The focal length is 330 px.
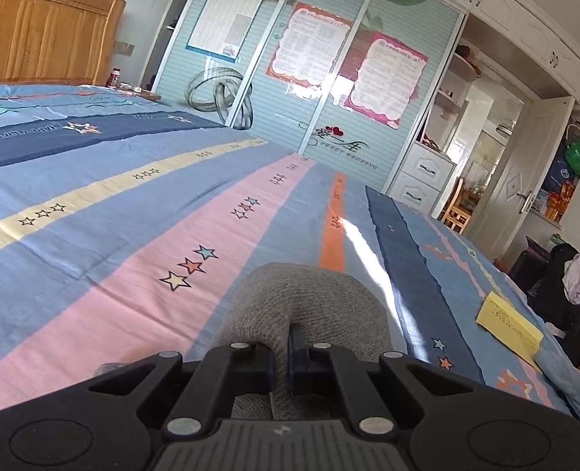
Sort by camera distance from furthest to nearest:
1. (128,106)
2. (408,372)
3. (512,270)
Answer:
(512,270) → (128,106) → (408,372)

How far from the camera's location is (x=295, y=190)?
0.934 metres

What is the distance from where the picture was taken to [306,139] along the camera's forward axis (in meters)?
2.400

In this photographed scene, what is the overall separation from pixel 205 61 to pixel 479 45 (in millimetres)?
2429

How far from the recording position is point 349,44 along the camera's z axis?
6.901ft

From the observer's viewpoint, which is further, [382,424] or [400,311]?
[400,311]

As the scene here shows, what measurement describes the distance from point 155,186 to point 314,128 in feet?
6.435

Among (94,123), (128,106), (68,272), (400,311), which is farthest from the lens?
(128,106)

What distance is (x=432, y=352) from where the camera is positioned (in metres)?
0.448

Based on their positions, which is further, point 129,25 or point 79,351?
point 129,25

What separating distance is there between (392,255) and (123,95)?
1509 millimetres

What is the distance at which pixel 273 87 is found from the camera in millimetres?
2281

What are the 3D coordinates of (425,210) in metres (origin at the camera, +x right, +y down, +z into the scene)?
(1.091, -0.208, 2.482)

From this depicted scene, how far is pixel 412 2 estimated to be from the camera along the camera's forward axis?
190.3 centimetres

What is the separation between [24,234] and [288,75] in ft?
7.501

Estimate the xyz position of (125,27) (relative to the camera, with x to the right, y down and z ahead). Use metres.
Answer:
(-1.099, -1.447, 1.698)

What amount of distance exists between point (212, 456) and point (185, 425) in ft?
0.038

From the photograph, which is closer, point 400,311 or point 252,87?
point 400,311

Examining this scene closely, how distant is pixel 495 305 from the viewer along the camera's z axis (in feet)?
2.436

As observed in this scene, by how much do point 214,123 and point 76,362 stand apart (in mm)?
1485

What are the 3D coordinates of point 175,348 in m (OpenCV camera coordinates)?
(-0.107, 0.104, 0.280)

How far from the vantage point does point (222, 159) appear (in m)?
0.951

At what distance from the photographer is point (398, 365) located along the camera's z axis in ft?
0.282
